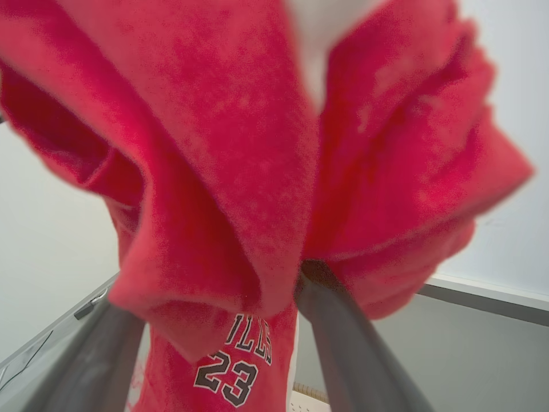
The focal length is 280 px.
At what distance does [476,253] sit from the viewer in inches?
20.71

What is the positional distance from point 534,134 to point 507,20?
15.2 cm

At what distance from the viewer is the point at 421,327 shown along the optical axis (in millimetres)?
585

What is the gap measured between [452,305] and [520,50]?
0.475 m

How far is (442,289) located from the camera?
59.7 cm

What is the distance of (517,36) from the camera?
0.361 metres

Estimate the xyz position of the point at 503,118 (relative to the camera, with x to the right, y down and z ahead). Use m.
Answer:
(0.315, -0.121, 0.412)

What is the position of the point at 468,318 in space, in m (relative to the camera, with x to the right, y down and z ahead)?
(0.382, 0.223, 0.588)

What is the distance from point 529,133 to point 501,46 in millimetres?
123

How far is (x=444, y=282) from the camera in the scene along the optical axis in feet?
1.929

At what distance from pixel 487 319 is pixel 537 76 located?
445 millimetres

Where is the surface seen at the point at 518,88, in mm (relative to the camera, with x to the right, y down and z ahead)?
(317, -153, 387)

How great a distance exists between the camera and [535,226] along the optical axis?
456 millimetres

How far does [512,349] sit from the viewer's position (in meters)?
0.540

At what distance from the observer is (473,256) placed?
533 millimetres

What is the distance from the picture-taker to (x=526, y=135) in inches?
16.04
